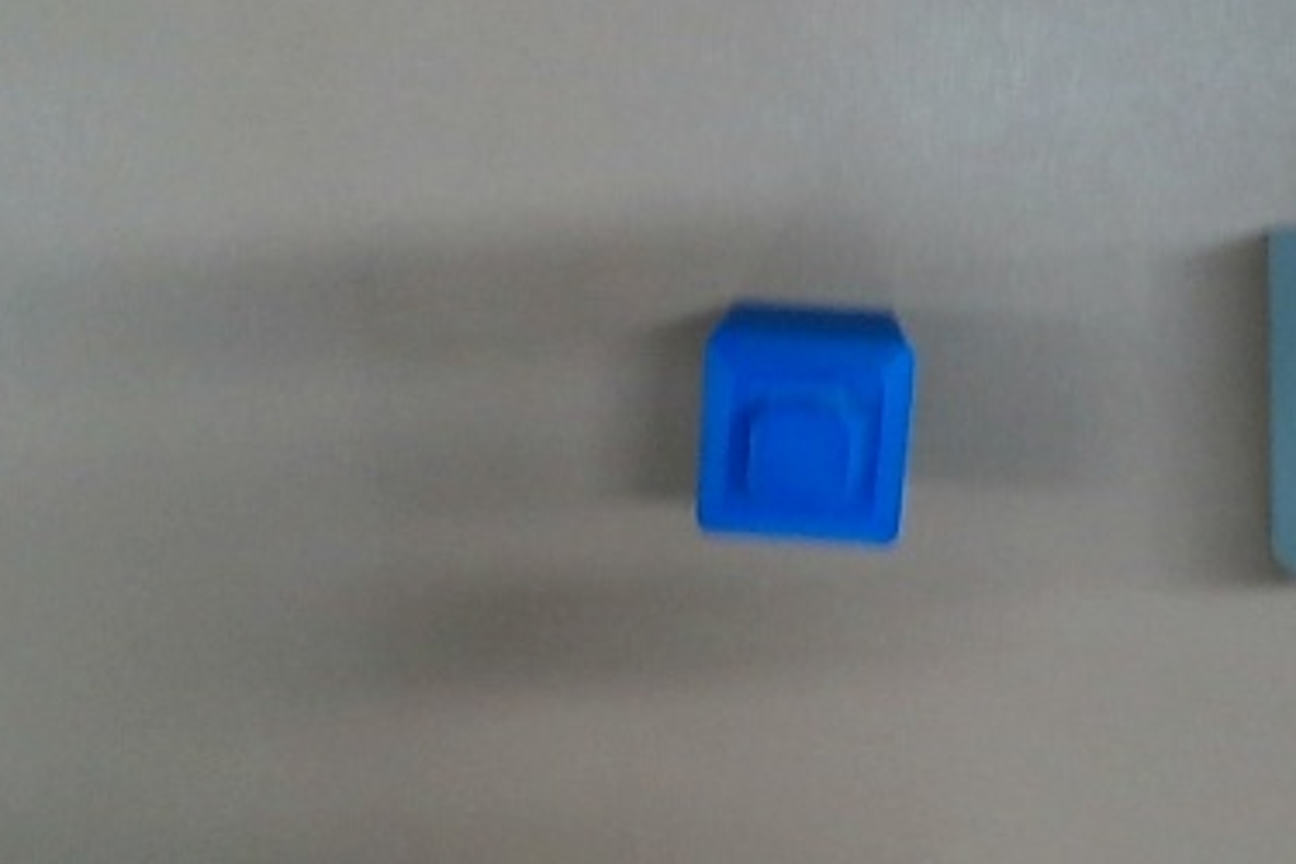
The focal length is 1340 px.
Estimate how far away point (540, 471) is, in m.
0.365
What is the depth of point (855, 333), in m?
0.308
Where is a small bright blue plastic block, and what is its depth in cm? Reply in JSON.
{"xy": [806, 388], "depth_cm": 28.4}
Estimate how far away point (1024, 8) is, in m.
0.337
